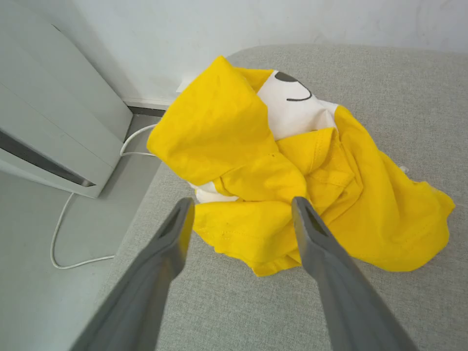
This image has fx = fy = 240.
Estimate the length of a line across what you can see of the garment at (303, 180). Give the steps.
Physical span ≈ 15.4 cm
Endpoints: (237, 258), (355, 119)
Apparent span = √((355 - 237)² + (258 - 119)²) = 182 px
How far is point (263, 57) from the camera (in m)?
0.372
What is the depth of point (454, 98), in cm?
25.2
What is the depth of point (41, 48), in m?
0.545
